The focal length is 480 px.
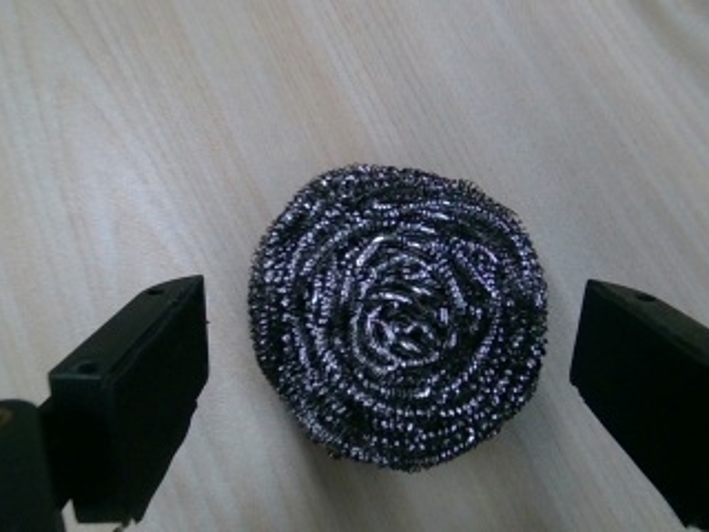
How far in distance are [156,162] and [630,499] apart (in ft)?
0.493

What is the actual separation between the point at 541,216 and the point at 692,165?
0.041m

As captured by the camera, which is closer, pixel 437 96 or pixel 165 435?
pixel 165 435

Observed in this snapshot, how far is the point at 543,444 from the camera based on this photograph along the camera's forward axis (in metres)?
0.122

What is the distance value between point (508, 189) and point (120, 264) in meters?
0.106

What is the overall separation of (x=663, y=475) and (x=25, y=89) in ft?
0.570

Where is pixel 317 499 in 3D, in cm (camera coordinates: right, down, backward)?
(-0.9, 6.0, -12.2)

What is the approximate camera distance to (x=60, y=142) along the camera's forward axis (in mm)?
133

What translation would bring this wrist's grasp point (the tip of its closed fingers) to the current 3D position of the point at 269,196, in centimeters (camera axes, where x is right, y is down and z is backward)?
(-2.9, -2.5, -1.7)

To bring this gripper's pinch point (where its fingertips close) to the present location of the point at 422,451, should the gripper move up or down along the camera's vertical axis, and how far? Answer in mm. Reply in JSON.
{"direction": "down", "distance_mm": 29}

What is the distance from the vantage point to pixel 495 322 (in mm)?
88

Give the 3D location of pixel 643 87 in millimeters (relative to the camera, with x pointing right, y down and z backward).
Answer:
(77, -48, -129)

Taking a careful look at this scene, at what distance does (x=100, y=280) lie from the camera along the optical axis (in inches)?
5.06

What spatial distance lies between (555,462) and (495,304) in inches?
2.30

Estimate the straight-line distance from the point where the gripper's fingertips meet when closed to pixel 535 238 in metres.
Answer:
0.045

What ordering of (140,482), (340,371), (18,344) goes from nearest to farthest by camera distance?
(140,482) < (340,371) < (18,344)

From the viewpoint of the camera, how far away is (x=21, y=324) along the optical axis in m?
0.128

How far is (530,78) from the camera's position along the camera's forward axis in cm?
13.1

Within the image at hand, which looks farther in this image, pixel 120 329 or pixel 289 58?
pixel 289 58

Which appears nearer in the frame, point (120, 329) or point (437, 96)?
point (120, 329)

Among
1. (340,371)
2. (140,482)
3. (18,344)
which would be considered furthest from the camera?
(18,344)

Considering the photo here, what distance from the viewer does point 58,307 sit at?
128mm

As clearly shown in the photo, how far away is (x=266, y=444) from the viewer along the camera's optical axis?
0.406 feet

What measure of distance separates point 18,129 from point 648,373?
16.2 cm

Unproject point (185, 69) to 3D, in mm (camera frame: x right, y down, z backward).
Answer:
(-48, -55, -134)

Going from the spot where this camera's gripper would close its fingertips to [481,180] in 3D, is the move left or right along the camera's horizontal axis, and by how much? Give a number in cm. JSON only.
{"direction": "right", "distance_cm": 2.8}

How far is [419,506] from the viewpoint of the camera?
121 mm
